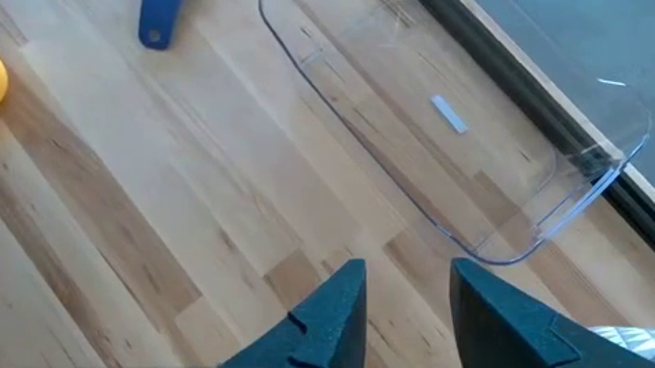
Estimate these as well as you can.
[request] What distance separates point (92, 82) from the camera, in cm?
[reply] ~41.4 centimetres
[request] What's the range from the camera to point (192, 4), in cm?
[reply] ~43.3 centimetres
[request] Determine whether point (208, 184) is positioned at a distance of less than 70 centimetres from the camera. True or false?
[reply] true
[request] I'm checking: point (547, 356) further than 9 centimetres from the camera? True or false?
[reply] false
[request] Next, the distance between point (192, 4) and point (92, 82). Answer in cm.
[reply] ~11.5 centimetres
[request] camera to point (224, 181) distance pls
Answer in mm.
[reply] ~388 millimetres
